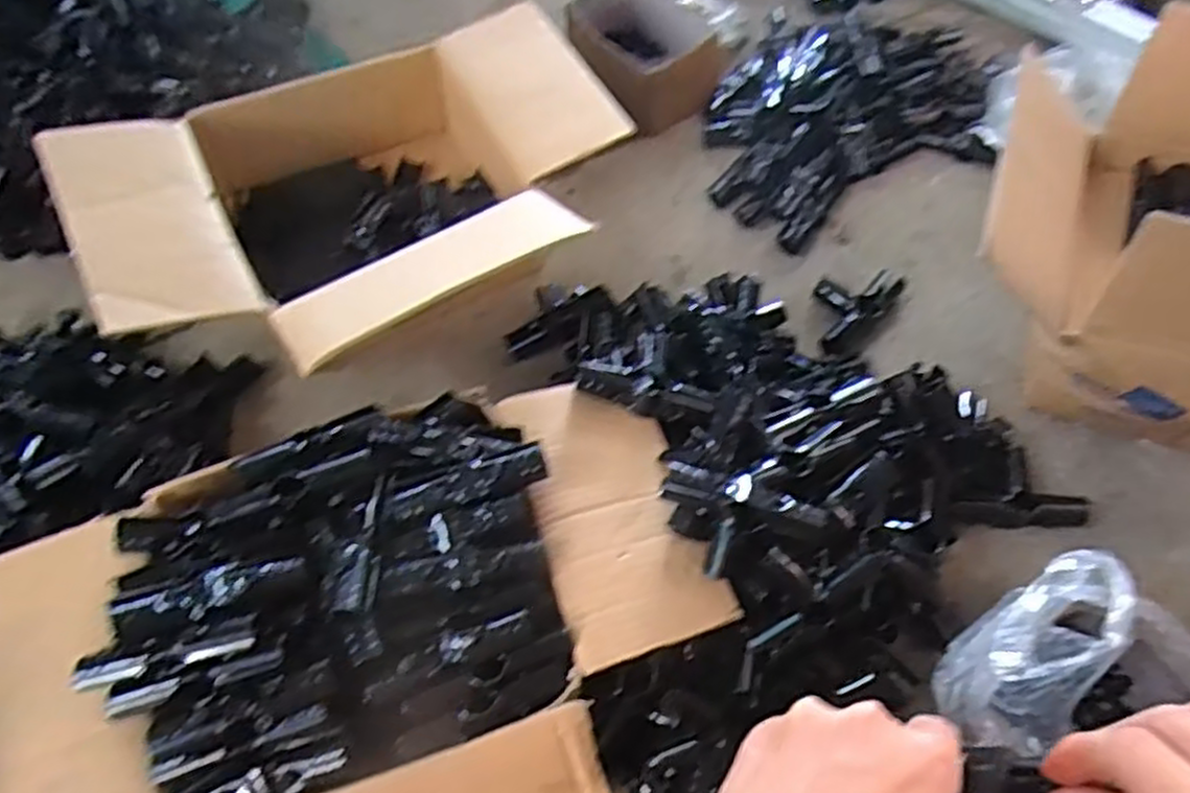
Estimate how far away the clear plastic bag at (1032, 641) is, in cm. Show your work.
Edge pixels: (962, 736), (1131, 573)
Real span ≈ 19.5 cm
Apparent span = √((1131 - 962)² + (736 - 573)²) = 235 px
Focal length ≈ 790 px
Depth = focal length × real span / apparent span = 790 × 19.5 / 235 = 65.6 cm
